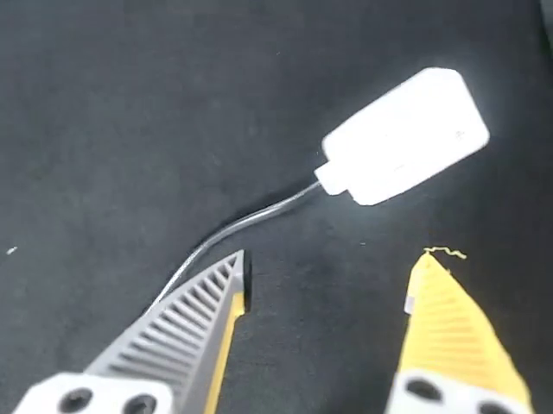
Set the gripper width for the white outlet socket: how wide is it? Answer in a sentence.

It's about 1.3 inches across.

what depth is the white outlet socket at
Answer in a sentence.

The camera is 5.2 inches from the white outlet socket.

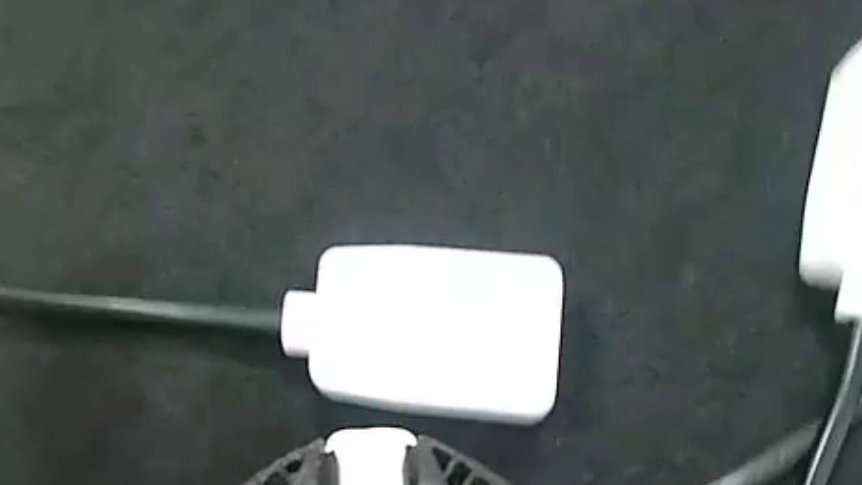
what depth is the white outlet socket at
Answer in a sentence.

The camera is 6.6 inches from the white outlet socket.

